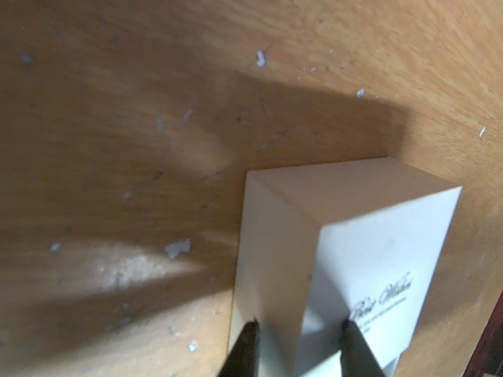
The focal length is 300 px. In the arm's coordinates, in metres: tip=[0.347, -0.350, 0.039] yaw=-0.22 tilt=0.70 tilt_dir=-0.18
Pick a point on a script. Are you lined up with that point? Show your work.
Script: at (382, 299)
Spot straight below the gripper: (288, 331)
Gap right in the image ≈ 0.029 m
Gap up in the image ≈ 0.005 m
Image right, in the arm's axes = (cos(yaw), sin(yaw)) = (cos(-0.22), sin(-0.22)) = (0.976, -0.218)
Image up, in the arm's axes = (-sin(yaw), cos(yaw)) = (0.218, 0.976)
Move = gap right · image right + gap up · image up = 0.029 · (0.976, -0.218) + 0.005 · (0.218, 0.976) = (0.029, -0.001) m
New position = tip + move = (0.347, -0.350) + (0.029, -0.001) = (0.376, -0.351) m
Length of the move = √(0.029² + (-0.001)²) = 0.029 m
Lined up (within 0.02 m)? 0.029 ≥ 0.02, so no
